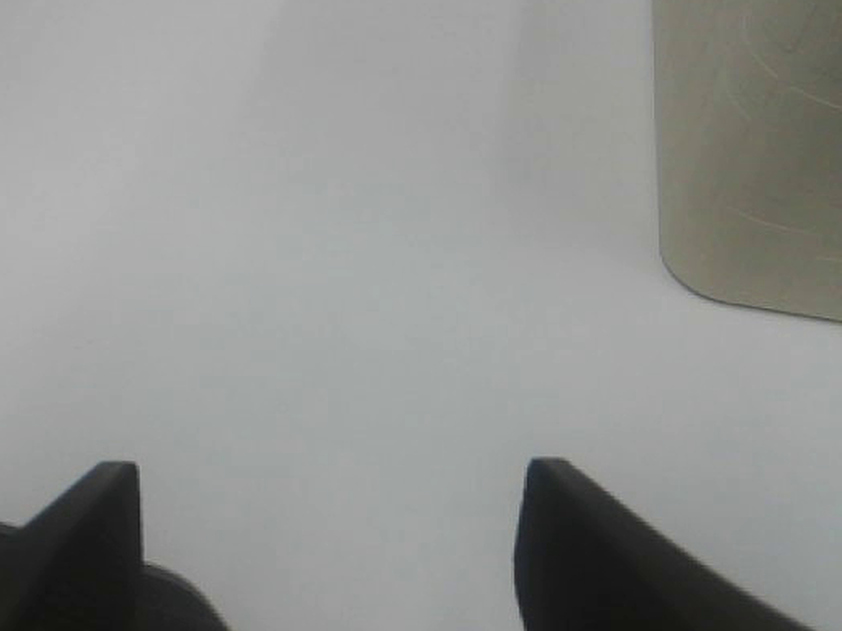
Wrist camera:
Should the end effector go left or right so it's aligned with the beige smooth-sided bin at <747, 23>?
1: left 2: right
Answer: 2
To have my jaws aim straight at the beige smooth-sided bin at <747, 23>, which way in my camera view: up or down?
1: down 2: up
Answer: 2
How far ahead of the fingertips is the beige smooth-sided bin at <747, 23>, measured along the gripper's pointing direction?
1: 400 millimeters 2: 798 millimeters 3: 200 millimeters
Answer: 3
